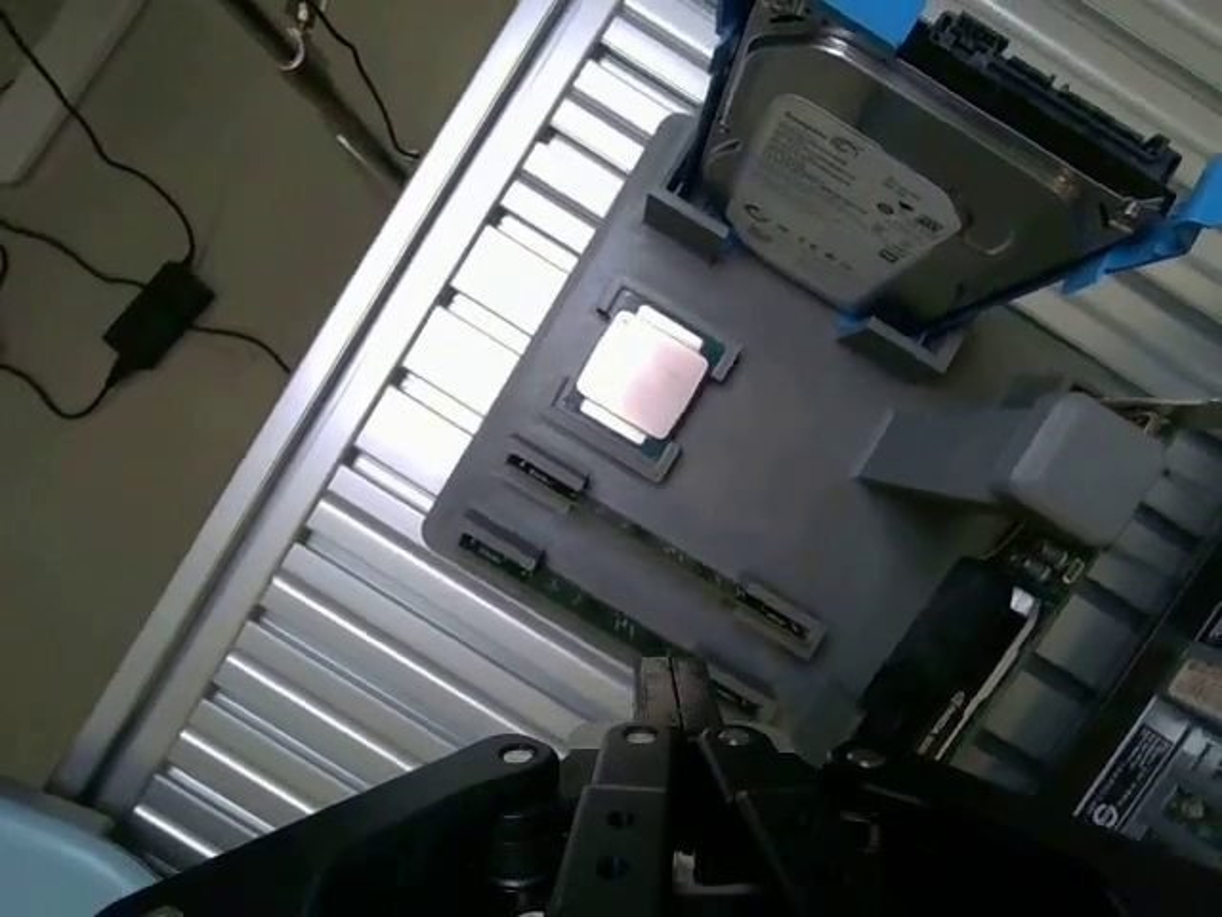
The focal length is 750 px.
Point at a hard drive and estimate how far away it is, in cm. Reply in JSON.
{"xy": [919, 180], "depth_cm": 18.8}
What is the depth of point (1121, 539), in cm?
31.9
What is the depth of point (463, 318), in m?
0.322
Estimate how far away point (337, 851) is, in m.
0.080
